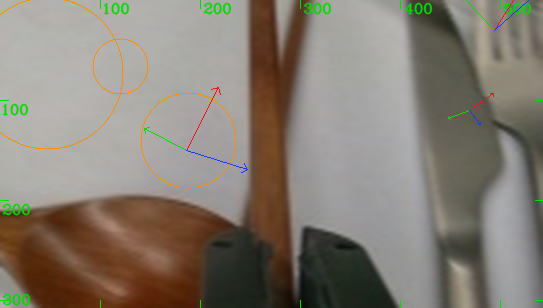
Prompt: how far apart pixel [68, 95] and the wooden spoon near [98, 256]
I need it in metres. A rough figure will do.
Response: 0.07

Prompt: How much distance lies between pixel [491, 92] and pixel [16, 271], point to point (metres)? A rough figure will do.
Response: 0.14

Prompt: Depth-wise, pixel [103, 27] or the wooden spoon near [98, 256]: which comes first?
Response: wooden spoon near [98, 256]

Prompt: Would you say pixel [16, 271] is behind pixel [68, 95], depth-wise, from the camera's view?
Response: No

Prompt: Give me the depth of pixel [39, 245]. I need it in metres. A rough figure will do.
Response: 0.15

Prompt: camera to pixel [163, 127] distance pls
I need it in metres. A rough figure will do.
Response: 0.19

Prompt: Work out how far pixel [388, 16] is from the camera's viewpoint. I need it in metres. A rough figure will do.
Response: 0.22

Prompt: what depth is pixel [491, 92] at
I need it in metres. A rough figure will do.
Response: 0.20

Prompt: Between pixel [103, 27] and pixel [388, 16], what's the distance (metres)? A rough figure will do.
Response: 0.09

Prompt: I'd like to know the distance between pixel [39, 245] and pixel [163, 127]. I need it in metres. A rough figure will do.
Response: 0.05

